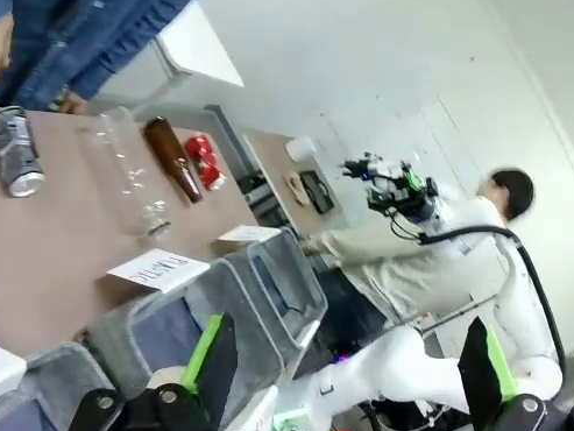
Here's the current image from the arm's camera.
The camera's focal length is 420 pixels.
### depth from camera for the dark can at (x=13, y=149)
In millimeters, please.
I'd estimate 503 mm.

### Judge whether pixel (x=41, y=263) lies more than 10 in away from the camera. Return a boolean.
True

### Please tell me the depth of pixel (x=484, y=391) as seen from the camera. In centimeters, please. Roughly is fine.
Its depth is about 11 cm.

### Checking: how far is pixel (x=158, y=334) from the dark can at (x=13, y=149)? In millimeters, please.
Roughly 357 mm in a straight line.

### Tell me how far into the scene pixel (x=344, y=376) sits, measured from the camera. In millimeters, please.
849 mm.

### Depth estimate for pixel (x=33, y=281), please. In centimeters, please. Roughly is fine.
The camera is 48 cm from pixel (x=33, y=281).

